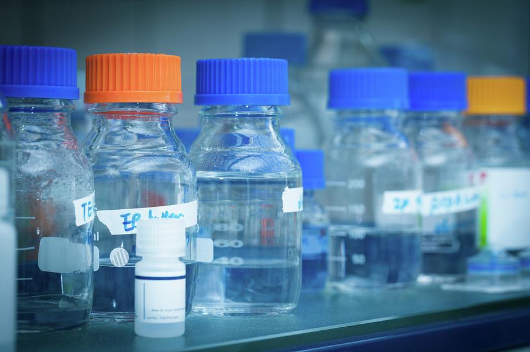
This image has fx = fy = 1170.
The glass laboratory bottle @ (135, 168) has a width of 5.8 cm.
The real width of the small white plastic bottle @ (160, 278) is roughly 2.7 cm.
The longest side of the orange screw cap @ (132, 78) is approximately 5.3 cm.
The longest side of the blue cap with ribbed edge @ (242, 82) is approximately 5.4 cm.
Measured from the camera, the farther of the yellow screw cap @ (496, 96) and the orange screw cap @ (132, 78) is the yellow screw cap.
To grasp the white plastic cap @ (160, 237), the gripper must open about 2.7 cm.
